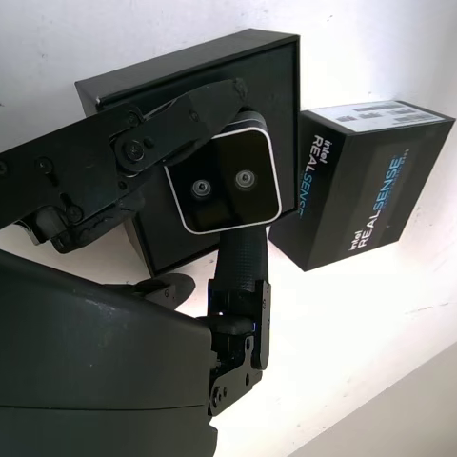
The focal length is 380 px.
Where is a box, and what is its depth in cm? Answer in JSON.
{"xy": [367, 154], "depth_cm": 19.9}
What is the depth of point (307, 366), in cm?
40.6
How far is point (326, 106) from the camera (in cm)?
21.9
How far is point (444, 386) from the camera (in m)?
0.60
